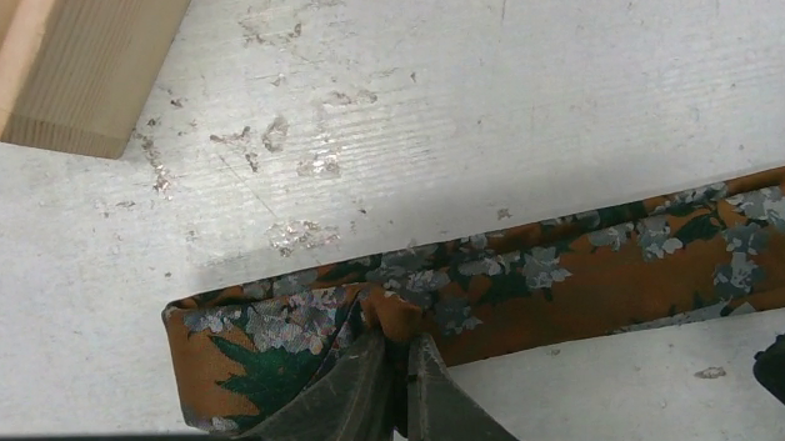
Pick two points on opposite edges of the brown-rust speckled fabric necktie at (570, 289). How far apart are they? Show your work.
Physical size: about 3.8 cm
Edges: (555, 218), (581, 337)
Apparent size = sqrt((581 - 555)^2 + (337 - 218)^2) = 122 px
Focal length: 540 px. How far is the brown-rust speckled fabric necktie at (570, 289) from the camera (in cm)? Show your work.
Depth = focal length * physical size / apparent size = 540 * 3.8 / 122 = 16.8 cm
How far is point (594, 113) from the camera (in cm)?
17.3
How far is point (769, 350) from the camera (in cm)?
13.6
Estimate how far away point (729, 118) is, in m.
0.175
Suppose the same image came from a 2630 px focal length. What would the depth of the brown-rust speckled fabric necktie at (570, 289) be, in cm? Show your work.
Depth = focal length * physical size / apparent size = 2630 * 3.8 / 122 = 81.9 cm
